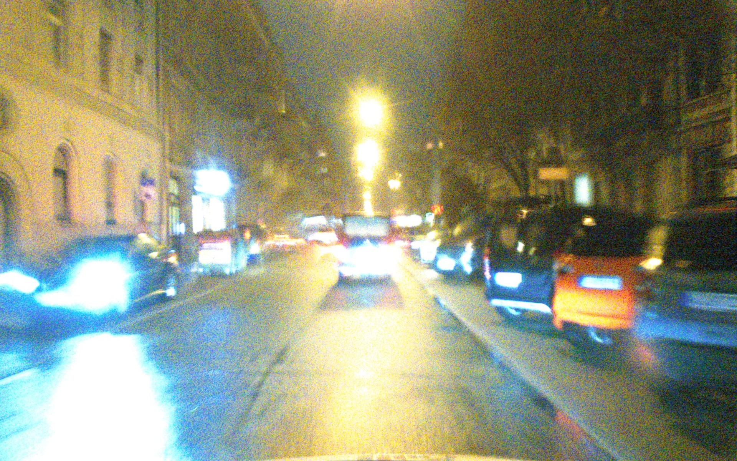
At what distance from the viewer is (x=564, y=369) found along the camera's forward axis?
23.0ft

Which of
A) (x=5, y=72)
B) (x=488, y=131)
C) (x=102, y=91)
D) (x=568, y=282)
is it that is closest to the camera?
(x=568, y=282)

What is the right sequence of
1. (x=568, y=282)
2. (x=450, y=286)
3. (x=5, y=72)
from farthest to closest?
(x=450, y=286) → (x=5, y=72) → (x=568, y=282)

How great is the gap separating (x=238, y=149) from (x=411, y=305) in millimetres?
28805

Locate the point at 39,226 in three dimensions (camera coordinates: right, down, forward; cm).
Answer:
(-815, 0, 1508)

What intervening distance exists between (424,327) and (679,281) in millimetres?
5744

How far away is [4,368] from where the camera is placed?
6.97 m

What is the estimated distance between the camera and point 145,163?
20975 millimetres

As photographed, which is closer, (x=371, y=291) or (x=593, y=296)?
(x=593, y=296)

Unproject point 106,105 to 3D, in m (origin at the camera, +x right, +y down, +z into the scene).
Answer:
(-8.28, -3.57, 19.18)

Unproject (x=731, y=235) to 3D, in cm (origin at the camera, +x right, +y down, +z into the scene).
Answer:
(254, 6, 440)

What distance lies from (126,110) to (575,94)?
47.3 feet

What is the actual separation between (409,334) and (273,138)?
135 ft

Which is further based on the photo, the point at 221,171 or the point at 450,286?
the point at 221,171

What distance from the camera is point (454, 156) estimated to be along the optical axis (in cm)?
3031

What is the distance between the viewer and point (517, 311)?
1019 cm

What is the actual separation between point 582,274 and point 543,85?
12386 mm

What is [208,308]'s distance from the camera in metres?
12.1

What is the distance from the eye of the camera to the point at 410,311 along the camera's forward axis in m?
12.3

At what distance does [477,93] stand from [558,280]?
19069 millimetres

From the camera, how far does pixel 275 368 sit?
291 inches

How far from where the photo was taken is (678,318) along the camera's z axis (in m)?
4.70

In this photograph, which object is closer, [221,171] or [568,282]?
[568,282]
